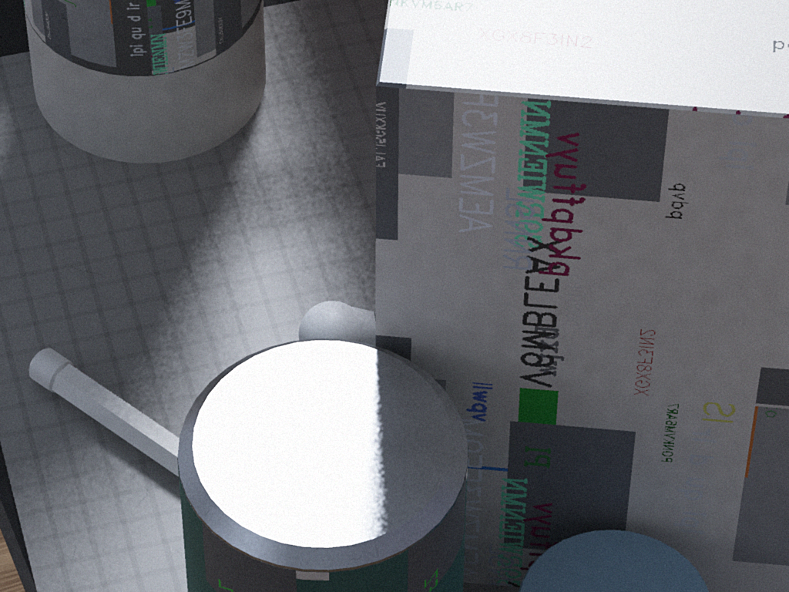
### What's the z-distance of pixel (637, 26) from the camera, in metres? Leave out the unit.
0.772

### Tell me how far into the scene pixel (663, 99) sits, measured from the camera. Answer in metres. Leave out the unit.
0.756

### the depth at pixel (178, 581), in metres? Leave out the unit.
0.914

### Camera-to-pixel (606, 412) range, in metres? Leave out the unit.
0.846

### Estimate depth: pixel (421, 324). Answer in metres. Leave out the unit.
0.826

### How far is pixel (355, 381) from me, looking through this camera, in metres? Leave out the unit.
0.821

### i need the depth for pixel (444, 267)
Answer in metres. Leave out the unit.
0.808

